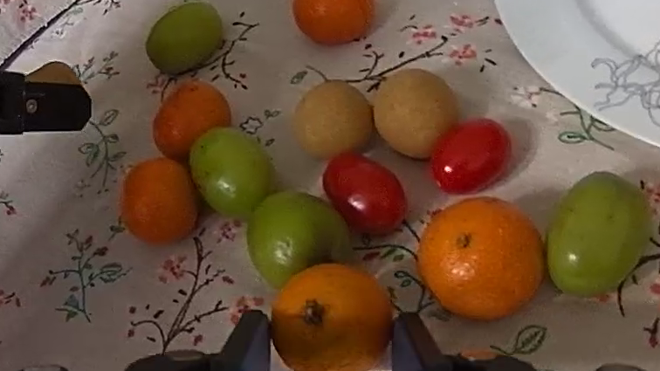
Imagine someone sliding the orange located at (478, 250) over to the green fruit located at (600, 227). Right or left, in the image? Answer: Right
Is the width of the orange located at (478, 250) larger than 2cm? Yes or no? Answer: Yes
